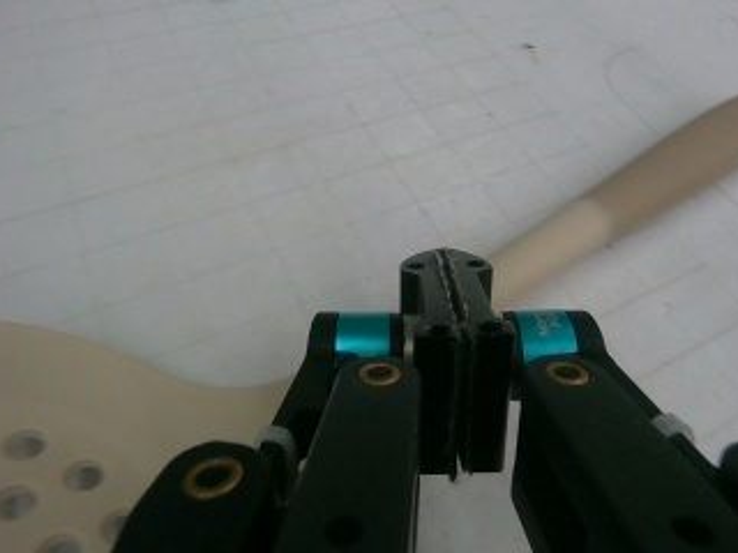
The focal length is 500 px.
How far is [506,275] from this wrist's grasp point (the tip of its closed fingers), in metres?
0.04

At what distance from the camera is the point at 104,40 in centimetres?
19.4

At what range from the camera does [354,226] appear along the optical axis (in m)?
0.15

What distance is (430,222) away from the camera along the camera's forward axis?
0.15 meters

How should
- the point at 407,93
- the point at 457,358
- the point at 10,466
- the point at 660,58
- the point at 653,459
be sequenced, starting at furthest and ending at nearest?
the point at 660,58 > the point at 407,93 > the point at 10,466 > the point at 457,358 > the point at 653,459

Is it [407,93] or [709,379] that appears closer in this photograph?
[709,379]

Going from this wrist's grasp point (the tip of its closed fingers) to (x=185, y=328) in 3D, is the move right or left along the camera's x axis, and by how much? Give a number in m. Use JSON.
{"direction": "left", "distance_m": 0.060}

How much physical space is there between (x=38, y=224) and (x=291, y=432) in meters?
0.12

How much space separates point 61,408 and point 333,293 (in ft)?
0.22

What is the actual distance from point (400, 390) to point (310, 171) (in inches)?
4.31

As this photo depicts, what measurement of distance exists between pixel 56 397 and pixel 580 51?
8.81 inches

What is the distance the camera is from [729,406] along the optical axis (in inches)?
4.88

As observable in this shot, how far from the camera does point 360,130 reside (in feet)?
0.57

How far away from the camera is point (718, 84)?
20.4 centimetres

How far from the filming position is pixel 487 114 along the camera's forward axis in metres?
0.18

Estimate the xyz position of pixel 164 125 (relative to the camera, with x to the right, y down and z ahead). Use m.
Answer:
(-0.068, -0.050, 0.169)

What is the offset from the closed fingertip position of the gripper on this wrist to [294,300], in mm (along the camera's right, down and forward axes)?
(-33, -2, 23)

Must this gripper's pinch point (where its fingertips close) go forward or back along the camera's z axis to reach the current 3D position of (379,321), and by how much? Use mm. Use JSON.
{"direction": "back", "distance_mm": 28}

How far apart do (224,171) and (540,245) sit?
0.10m

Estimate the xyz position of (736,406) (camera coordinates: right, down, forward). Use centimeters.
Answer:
(9.5, 3.4, 12.4)

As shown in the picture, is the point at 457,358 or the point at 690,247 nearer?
the point at 457,358

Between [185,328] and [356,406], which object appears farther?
[185,328]

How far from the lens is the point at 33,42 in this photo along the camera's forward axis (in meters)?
0.19

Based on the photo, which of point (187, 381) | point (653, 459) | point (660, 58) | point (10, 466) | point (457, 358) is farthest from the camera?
point (660, 58)

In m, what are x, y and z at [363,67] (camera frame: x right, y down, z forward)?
(-0.002, -0.081, 0.194)

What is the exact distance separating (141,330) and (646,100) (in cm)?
19.9

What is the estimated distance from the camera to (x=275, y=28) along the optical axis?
205mm
